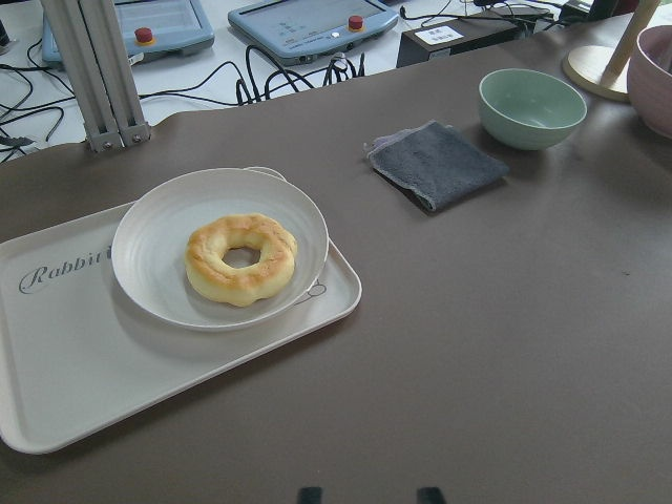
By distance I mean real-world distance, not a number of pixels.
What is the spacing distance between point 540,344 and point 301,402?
0.221 metres

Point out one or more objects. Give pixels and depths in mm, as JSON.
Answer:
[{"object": "tray", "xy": [96, 362], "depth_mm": 401}]

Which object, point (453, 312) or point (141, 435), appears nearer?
point (141, 435)

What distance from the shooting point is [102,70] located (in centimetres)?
50.8

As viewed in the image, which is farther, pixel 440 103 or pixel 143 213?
pixel 440 103

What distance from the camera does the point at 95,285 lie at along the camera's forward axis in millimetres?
450

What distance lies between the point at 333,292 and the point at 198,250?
0.425ft

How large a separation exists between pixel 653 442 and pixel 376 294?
0.840 ft

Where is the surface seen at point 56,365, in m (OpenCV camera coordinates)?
(-0.228, 0.090, 0.396)

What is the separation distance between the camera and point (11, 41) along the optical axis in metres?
0.922

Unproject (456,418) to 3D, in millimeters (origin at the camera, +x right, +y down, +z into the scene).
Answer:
(96, 132, 393)

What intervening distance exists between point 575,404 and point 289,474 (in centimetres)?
24.2

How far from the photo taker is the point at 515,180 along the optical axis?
59.1cm

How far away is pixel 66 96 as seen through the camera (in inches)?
32.44

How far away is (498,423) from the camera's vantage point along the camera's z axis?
39.2 cm

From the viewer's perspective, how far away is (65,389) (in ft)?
1.262

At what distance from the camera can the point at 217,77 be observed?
0.879 meters

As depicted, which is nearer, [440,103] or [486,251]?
[486,251]
